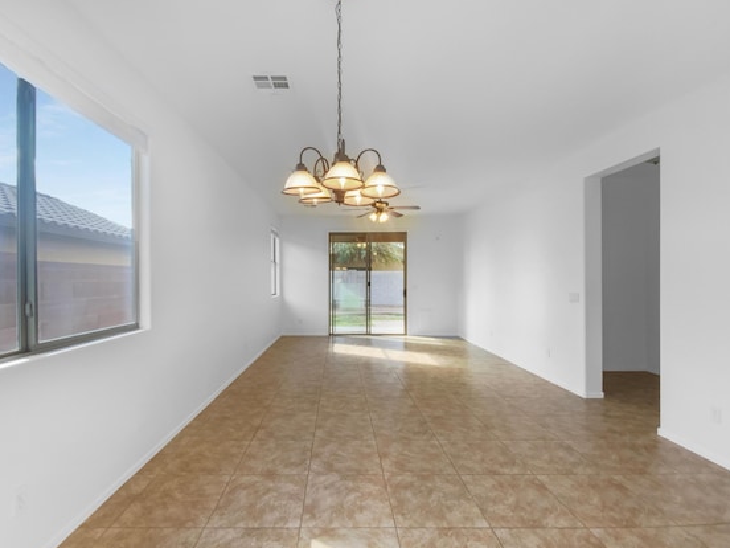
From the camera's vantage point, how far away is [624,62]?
2.79 m

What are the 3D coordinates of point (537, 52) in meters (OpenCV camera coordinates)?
(1.14, -1.48, 2.63)

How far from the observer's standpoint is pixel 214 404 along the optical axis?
159 inches

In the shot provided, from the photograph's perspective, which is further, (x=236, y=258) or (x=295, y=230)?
(x=295, y=230)

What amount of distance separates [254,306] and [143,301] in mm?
3548

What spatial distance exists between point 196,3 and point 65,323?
1.94 m

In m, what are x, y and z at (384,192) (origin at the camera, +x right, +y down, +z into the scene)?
(0.12, -0.55, 2.61)

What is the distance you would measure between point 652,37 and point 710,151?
45.8 inches

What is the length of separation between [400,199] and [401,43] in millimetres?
4709

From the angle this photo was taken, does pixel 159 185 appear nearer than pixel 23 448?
No

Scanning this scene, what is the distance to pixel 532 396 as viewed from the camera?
456cm

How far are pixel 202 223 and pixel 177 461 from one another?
2344 millimetres

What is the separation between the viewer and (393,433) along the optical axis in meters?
3.40

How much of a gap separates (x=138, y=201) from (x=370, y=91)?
2.01 metres

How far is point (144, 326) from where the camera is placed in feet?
9.29

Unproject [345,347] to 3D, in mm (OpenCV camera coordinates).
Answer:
(-406, 1491, 7606)

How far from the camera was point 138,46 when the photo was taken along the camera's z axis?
7.93ft

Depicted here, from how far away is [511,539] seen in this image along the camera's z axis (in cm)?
202

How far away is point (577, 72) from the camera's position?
9.50 ft

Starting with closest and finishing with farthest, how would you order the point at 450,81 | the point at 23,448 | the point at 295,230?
the point at 23,448 → the point at 450,81 → the point at 295,230

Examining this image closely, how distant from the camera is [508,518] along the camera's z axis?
2205 millimetres

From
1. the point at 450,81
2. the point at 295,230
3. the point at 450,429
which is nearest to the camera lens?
the point at 450,81
